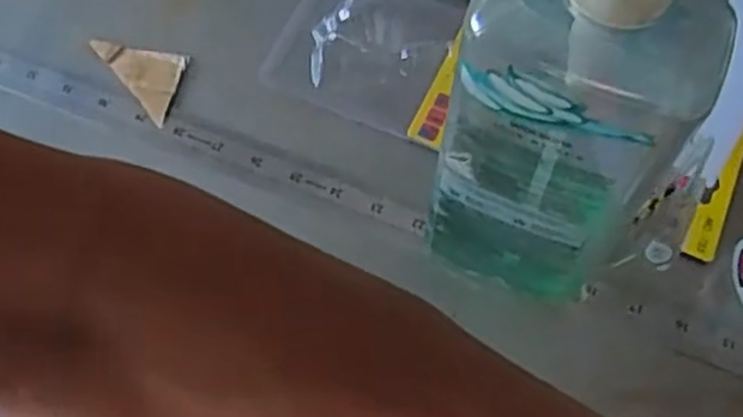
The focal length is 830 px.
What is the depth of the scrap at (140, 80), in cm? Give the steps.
Endpoints: (88, 42), (182, 79)
Physical size ~ 6.2 cm
Apparent size = sqrt((182 - 88)**2 + (79 - 42)**2) = 101 px
Distance from the camera = focal length * physical size / apparent size = 830 * 6.2 / 101 = 51.0 cm
